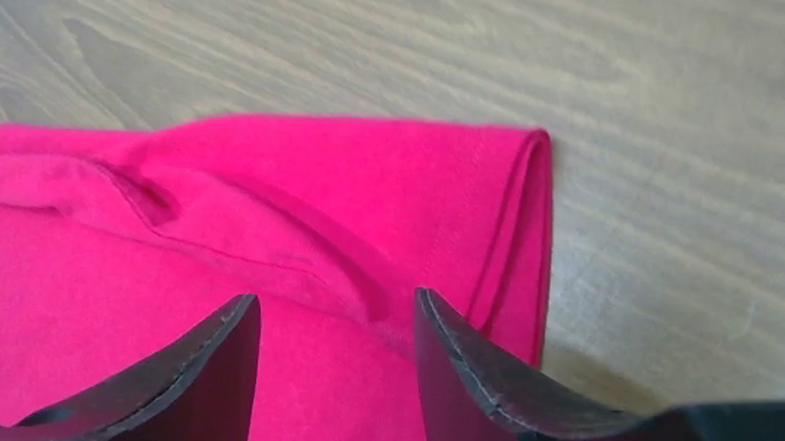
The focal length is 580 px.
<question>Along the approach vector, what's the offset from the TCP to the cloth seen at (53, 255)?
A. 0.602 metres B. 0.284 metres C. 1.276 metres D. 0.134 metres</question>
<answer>D.</answer>
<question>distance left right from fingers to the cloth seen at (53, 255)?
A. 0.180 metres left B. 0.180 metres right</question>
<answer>A.</answer>
